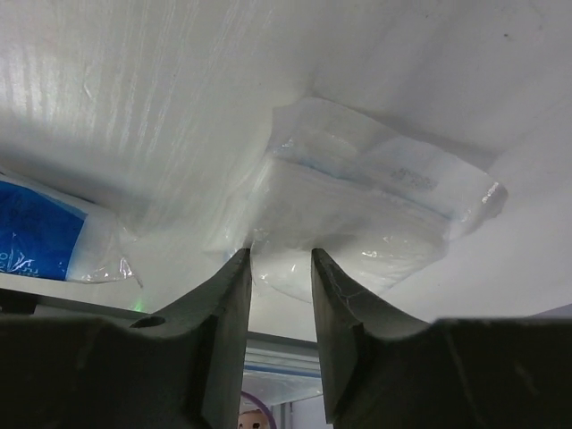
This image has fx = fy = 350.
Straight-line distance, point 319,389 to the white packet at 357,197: four hundred twenty millimetres.
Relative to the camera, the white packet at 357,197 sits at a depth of one hundred thirty-three millimetres.
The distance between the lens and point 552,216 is one hundred fifty-four millimetres.
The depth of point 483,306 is two hundred forty-two millimetres.
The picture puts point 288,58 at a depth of ninety-three millimetres.
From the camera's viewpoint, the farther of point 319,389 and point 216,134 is point 319,389.
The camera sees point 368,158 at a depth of one hundred nineteen millimetres.
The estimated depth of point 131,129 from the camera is one hundred twelve millimetres.
